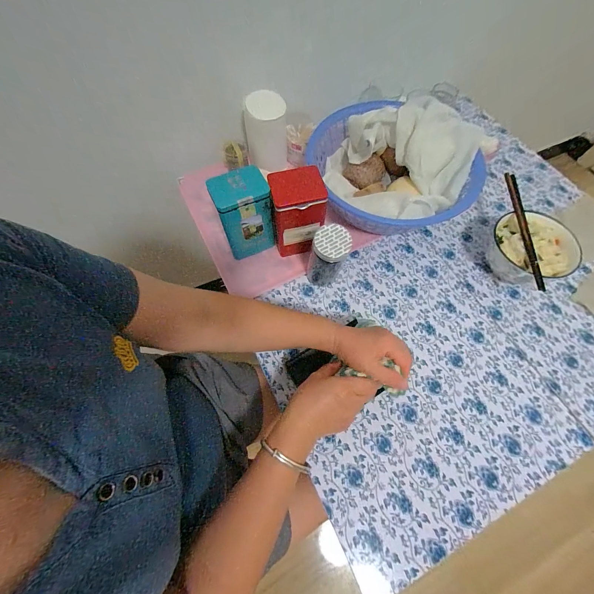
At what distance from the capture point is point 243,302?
35.8cm

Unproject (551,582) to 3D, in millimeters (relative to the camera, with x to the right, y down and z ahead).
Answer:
(731, 820, 791)

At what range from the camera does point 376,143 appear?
0.543m

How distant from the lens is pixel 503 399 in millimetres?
433

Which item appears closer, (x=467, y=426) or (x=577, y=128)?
(x=467, y=426)

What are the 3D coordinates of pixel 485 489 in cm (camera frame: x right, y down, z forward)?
(26.3, 26.9, 38.4)

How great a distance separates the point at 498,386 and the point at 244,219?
19.17 inches

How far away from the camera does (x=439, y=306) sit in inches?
19.54

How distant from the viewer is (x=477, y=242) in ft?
1.835

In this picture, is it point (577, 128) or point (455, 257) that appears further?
point (577, 128)

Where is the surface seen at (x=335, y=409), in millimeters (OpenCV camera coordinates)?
(45, 131, 321)

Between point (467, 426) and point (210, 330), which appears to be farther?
point (467, 426)

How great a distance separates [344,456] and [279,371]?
154mm

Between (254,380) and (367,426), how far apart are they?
190 millimetres

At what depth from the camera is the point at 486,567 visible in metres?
0.827

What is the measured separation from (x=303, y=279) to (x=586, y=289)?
0.529 metres

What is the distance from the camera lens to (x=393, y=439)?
0.408 meters

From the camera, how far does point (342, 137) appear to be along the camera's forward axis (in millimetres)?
576

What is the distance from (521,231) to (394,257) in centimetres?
21.2

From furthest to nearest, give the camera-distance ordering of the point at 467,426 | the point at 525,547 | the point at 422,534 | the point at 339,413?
the point at 525,547 → the point at 467,426 → the point at 422,534 → the point at 339,413

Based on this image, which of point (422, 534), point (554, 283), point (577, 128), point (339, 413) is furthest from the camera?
point (577, 128)

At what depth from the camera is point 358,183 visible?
56.9cm

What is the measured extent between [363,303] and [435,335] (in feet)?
0.437
